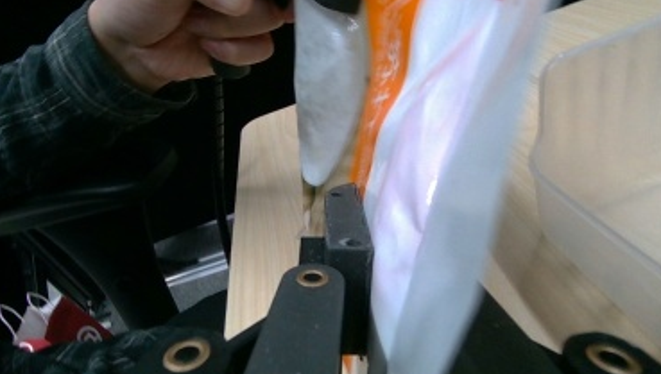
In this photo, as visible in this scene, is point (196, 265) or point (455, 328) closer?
point (455, 328)

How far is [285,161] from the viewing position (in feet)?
1.202

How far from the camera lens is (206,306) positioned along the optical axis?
0.337m

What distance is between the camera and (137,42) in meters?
0.209

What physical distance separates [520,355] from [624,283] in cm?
13.5

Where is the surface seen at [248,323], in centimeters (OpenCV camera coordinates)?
(-4.9, 8.1, 23.0)

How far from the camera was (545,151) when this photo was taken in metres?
0.199

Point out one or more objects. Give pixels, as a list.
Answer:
- bag (441,151)

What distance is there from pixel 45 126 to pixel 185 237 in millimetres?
1030

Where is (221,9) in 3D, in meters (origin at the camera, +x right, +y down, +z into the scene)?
(-0.048, -0.079, 0.170)

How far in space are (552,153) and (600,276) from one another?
63 millimetres

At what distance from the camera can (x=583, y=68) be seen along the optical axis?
0.183 meters

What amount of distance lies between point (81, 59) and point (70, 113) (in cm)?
4.9

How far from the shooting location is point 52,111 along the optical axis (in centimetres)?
26.4

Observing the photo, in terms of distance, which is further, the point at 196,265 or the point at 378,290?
the point at 196,265

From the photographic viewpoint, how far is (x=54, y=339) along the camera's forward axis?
2.817 feet

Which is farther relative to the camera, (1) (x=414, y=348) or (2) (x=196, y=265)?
(2) (x=196, y=265)

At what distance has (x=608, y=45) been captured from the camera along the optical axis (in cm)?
18.0
